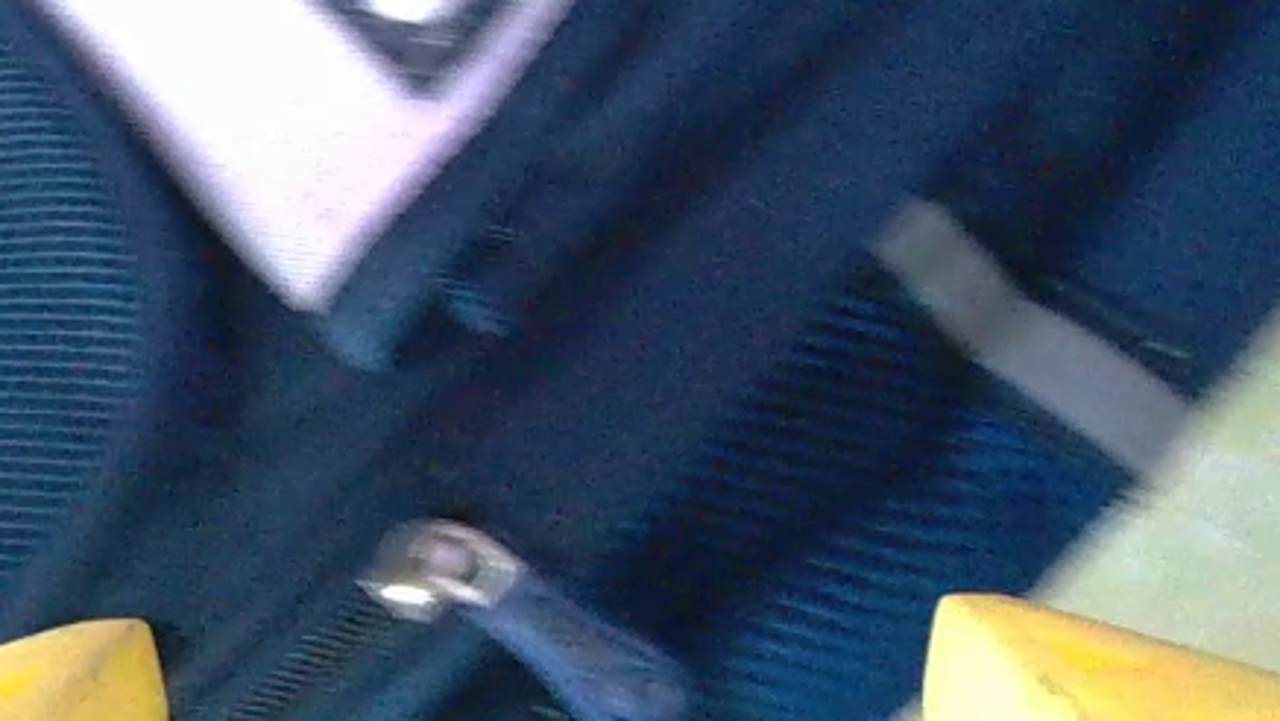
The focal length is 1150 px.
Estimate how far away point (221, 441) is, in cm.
16.0
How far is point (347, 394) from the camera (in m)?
0.16
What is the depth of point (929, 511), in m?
0.15
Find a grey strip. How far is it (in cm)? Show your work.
Location: (1023, 344)
Edge pixels: (999, 376), (1049, 311)
Apparent size = √((1049 - 999)² + (376 - 311)²) = 82 px
Physical size ≈ 1.1 cm
Depth = focal length × physical size / apparent size = 1150 × 1.1 / 82 = 15.4 cm
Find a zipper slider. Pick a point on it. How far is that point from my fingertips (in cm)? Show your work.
Where the fingertips would meet: at (542, 662), depth ≈ 9.3 cm
Zipper slider: at (607, 675), depth ≈ 14.8 cm
Forward = object depth - fingertip depth = 14.8 - 9.3 = 5.5 cm
Right of the fingertips ≈ 1.0 cm
Down from the fingertips ≈ 2.3 cm
Distance = √(forward² + right² + down²) = √(5.5² + 1.0² + 2.3²) = 6.0 cm
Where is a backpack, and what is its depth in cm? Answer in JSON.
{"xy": [959, 16], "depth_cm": 15.1}
